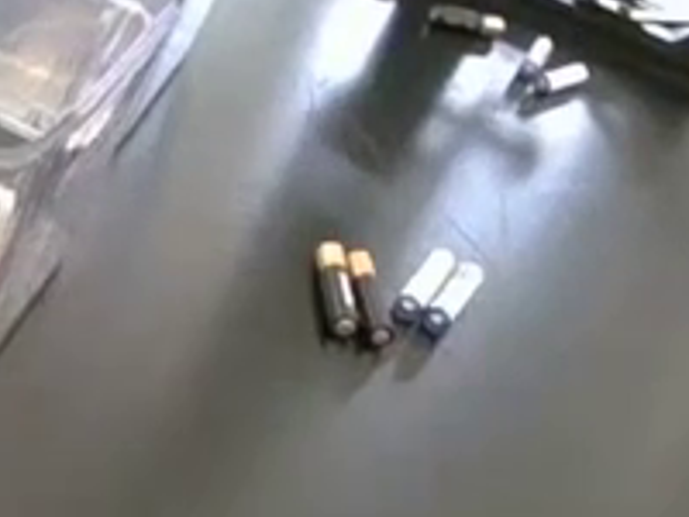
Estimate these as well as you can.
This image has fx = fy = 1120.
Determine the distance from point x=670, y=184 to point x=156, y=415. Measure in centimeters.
37.5 centimeters

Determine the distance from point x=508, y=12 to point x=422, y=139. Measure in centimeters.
20.8 centimeters

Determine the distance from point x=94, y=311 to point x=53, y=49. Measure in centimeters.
16.6 centimeters

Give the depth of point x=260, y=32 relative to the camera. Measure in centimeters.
58.0 centimeters

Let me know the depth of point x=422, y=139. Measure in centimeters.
56.1 centimeters

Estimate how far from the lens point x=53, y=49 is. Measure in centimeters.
48.2 centimeters

